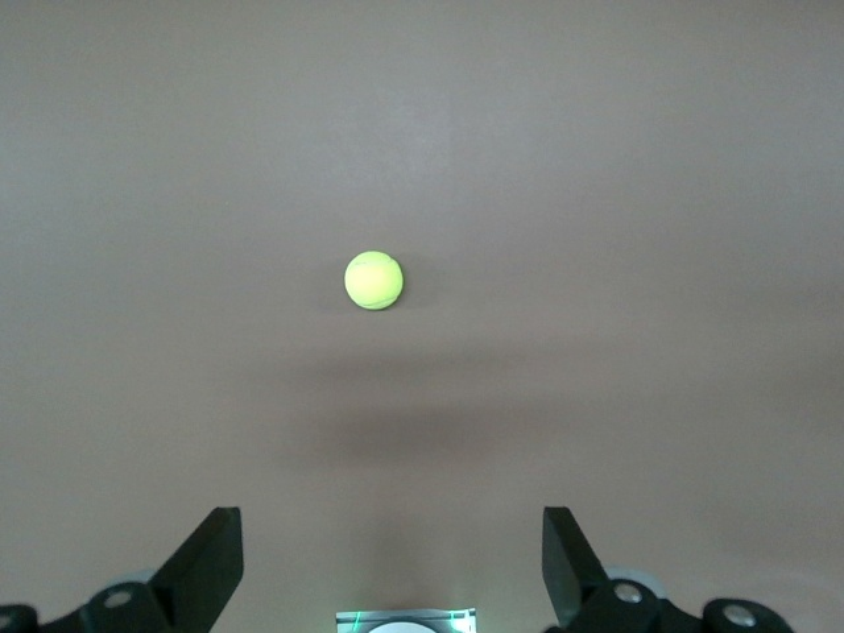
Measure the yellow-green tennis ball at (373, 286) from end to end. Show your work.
Real size ≈ 6.6 cm
Edge pixels: (373, 251), (373, 309)
Apparent size = 309 − 251 = 58 px
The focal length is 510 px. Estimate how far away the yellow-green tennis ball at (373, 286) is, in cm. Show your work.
Distance = focal length × real size ÷ apparent size = 510 × 6.6 ÷ 58 = 58.0 cm
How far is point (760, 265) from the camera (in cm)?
60.5
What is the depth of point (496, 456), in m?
0.655
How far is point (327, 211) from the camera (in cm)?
59.7
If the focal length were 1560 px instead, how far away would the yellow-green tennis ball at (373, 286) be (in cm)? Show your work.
Distance = focal length × real size ÷ apparent size = 1560 × 6.6 ÷ 58 = 177.5 cm
